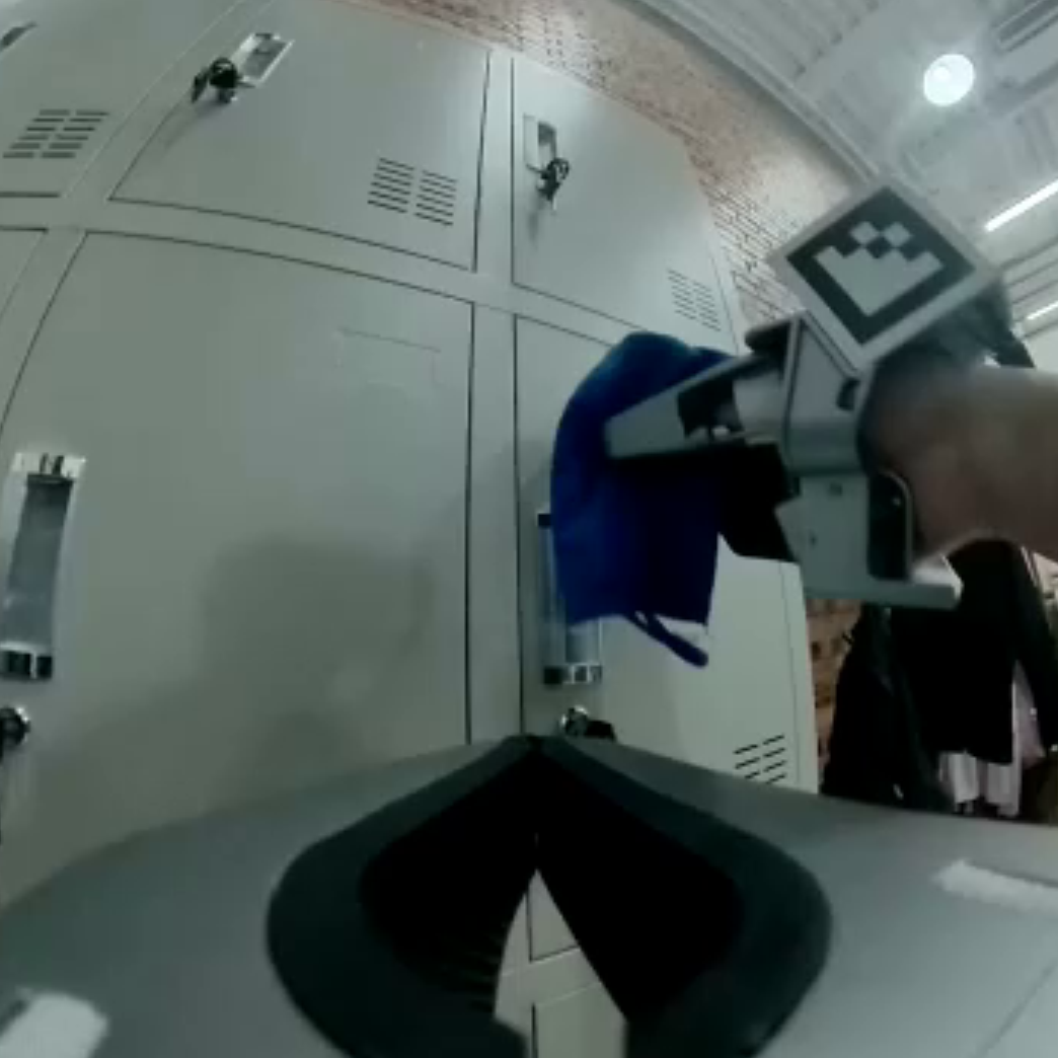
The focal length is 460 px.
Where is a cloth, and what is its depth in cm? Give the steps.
Position in the image: (636, 527)
Endpoints: (551, 497), (721, 500)
Size in the image = √((721 − 551)² + (500 − 497)²) = 170 px
Real size ≈ 8.8 cm
Distance = focal length × real size / size in the image = 460 × 8.8 / 170 = 23.8 cm
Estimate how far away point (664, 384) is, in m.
0.231
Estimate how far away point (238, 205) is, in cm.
23.7
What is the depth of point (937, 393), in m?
0.130
